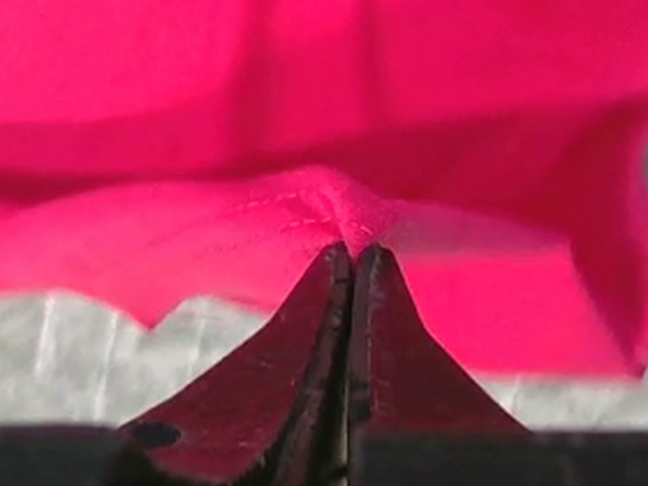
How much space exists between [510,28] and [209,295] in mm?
145

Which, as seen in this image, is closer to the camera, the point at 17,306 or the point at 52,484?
the point at 52,484

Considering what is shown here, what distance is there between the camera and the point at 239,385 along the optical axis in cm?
9.0

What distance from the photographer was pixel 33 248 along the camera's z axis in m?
0.34

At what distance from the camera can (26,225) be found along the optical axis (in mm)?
343

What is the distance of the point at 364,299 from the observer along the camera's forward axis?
0.12 meters

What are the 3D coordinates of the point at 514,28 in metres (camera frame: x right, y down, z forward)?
(0.056, -0.062, 0.258)

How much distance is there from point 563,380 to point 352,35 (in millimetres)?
129

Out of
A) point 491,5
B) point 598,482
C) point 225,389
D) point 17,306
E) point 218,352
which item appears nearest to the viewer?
point 598,482

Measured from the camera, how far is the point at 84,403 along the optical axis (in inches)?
14.84

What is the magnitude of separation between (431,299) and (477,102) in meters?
0.06

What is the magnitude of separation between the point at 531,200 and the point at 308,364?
190 mm

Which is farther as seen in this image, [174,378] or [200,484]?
[174,378]

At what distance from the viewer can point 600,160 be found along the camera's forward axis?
0.856 ft

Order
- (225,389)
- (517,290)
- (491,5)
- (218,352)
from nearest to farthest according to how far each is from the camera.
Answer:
(225,389), (491,5), (517,290), (218,352)

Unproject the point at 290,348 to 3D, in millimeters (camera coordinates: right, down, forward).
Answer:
(-3, 11, 100)

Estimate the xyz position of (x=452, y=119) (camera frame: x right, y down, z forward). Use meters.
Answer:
(0.039, -0.038, 0.275)

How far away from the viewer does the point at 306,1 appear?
280 mm

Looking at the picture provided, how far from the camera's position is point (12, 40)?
32.6cm

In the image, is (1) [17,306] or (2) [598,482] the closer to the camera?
(2) [598,482]

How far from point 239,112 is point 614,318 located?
0.449ft

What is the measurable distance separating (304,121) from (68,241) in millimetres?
104

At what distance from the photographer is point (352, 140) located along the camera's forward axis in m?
0.29
